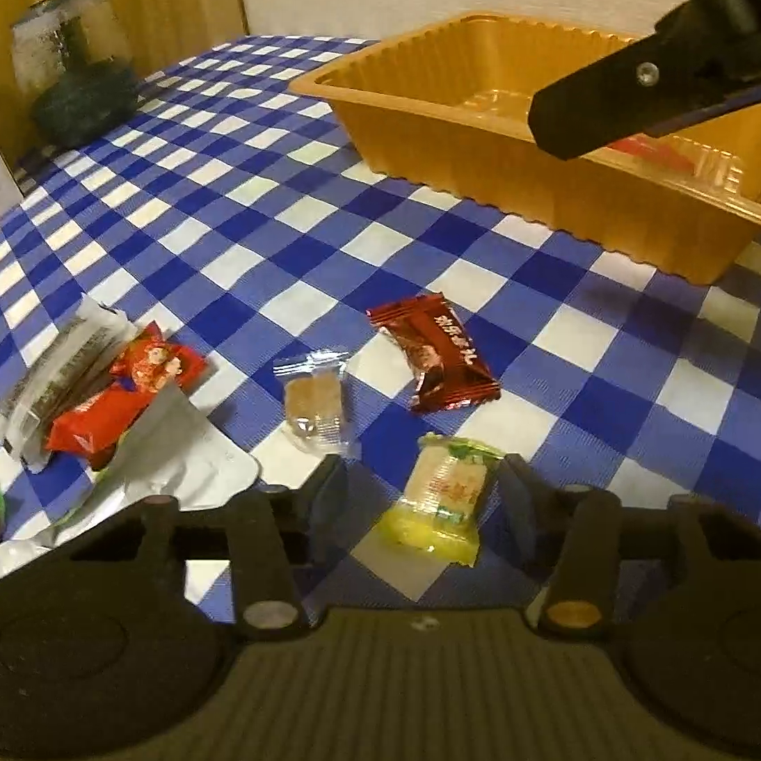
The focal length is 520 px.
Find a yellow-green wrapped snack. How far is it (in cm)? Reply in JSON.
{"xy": [441, 500], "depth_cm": 14.8}
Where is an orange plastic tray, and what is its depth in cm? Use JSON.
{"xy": [417, 130], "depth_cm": 24.7}
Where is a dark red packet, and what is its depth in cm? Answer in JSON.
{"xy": [437, 359], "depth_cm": 18.7}
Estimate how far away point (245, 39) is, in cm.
59.7
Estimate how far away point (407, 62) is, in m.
0.317
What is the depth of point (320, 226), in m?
0.275
